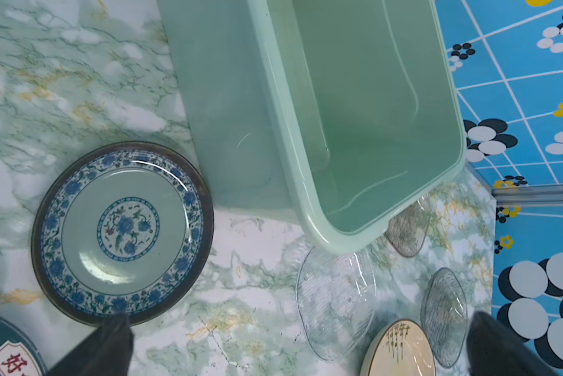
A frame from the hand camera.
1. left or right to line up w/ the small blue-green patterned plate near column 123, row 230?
Left, as far as I can tell.
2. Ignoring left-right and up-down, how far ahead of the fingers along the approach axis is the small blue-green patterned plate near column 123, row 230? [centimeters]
I'd say 18.7 cm.
